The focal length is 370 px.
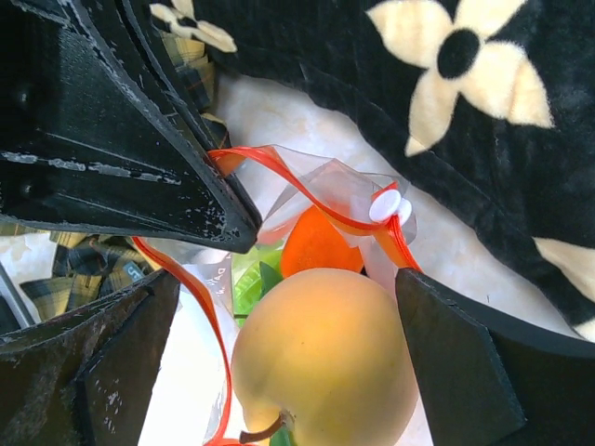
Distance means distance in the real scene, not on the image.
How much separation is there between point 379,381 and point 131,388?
3.11 inches

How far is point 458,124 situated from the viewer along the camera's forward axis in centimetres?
28.0

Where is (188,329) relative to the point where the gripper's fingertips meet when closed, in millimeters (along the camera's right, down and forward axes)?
(-114, 91, 242)

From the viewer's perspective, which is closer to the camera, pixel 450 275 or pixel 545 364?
pixel 545 364

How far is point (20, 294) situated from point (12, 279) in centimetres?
2.9

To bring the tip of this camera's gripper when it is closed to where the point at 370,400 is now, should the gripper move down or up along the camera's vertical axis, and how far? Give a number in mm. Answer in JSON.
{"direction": "down", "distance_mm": 39}

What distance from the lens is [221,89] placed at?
509 mm

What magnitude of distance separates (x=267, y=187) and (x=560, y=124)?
11.31 inches

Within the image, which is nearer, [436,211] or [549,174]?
[549,174]

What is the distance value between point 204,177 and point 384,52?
24.3 centimetres

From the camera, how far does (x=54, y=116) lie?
10.1cm

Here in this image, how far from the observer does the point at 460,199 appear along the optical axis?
1.020 feet

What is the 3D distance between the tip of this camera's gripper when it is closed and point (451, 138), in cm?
21.2

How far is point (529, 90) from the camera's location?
24.2cm

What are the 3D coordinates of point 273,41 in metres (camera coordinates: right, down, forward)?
(-0.025, -0.199, 0.390)

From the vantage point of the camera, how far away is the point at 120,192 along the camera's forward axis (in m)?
0.119

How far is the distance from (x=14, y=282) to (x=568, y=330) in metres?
0.623

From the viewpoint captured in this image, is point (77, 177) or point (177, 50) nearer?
point (77, 177)

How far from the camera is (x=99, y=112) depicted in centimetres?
10.1

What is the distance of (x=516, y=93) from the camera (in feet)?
0.806

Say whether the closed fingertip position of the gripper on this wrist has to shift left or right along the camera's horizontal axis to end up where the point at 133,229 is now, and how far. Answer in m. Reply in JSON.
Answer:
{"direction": "left", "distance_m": 0.053}

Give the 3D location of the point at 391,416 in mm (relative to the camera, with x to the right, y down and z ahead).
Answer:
(33, 66, 126)

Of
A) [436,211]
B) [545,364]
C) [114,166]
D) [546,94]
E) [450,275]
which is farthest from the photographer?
[436,211]

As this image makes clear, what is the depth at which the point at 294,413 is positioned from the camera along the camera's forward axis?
0.399 feet

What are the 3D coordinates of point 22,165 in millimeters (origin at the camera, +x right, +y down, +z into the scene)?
(-81, -18, 106)

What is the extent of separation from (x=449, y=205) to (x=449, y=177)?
0.028 m

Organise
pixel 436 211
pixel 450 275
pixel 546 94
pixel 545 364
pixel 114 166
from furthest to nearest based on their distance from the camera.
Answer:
1. pixel 436 211
2. pixel 450 275
3. pixel 546 94
4. pixel 114 166
5. pixel 545 364
